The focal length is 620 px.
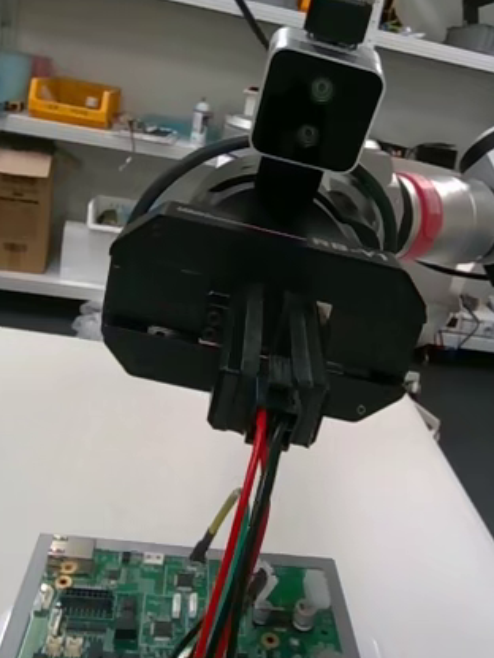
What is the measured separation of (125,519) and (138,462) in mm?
99

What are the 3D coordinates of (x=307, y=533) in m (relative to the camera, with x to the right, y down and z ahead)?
(0.065, 0.216, 0.667)

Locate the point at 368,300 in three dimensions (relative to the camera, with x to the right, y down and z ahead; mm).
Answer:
(44, -10, 224)

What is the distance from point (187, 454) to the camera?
769 millimetres

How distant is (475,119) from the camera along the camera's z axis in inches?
119.97

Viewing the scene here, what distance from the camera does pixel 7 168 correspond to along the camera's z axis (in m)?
2.533

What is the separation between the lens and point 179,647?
329 millimetres

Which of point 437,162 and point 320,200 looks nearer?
point 320,200

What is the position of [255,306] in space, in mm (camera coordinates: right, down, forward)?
(3, -8, 207)

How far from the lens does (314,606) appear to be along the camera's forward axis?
36.4cm

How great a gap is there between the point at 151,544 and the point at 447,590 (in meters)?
0.358

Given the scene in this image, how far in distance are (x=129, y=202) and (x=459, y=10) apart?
1795 mm

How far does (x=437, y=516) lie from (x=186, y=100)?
2559 millimetres

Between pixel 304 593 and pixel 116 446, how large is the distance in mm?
417

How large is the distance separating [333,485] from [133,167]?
7.763 feet

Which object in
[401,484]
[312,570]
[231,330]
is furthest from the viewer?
[401,484]

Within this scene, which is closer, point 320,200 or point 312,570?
point 320,200

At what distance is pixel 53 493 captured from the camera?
0.660 meters

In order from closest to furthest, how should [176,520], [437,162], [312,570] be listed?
[312,570] < [176,520] < [437,162]

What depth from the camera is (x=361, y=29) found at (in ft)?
0.686

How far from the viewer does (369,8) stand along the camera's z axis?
0.207m

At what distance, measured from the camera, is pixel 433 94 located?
2.981 meters

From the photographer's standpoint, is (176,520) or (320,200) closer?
(320,200)
